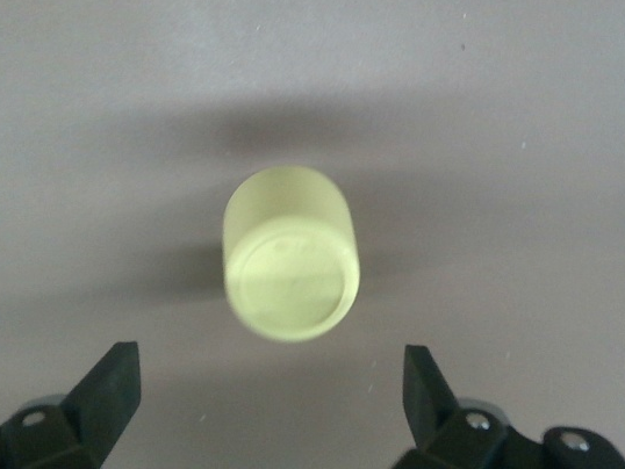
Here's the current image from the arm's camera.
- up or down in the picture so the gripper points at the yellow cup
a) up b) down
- a) up
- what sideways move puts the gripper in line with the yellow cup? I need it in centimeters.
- Right by 0.5cm.
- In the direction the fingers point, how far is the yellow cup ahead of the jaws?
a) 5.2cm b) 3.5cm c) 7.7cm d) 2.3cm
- d) 2.3cm
